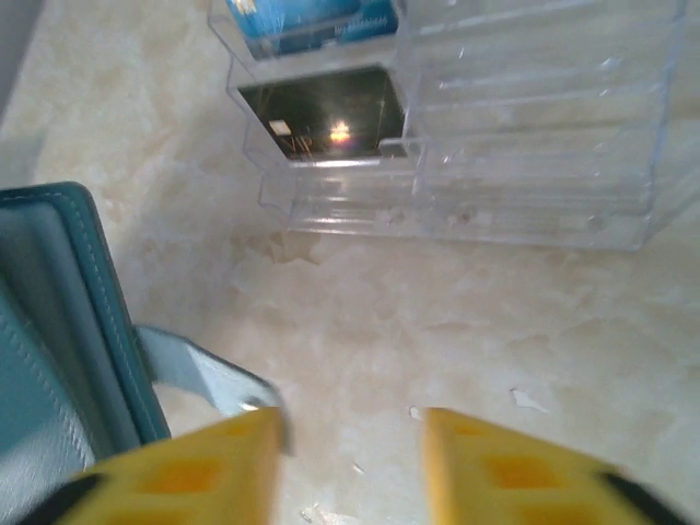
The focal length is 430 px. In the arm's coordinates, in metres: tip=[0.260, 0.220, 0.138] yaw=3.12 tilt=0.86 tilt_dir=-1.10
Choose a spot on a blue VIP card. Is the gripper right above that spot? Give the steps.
Blue VIP card: pixel (278, 27)
Going straight down, the gripper lands at: (482, 408)
Error right in the picture: about -0.066 m
Error up in the picture: about 0.181 m
Picture right, in the arm's axes = (cos(yaw), sin(yaw)) = (cos(3.12), sin(3.12)) = (-1.000, 0.022)
Picture up, in the arm's axes = (-sin(yaw), cos(yaw)) = (-0.022, -1.000)
Move = error right * picture right + error up * picture up = -0.066 * (-1.000, 0.022) + 0.181 * (-0.022, -1.000) = (0.062, -0.182) m
Goal = tip + move = (0.260, 0.220) + (0.062, -0.182) = (0.322, 0.038) m
Distance to move = sqrt(0.062^2 + (-0.182)^2) = 0.192 m
Lined up (within 0.02 m)? 0.192 >= 0.02, so no
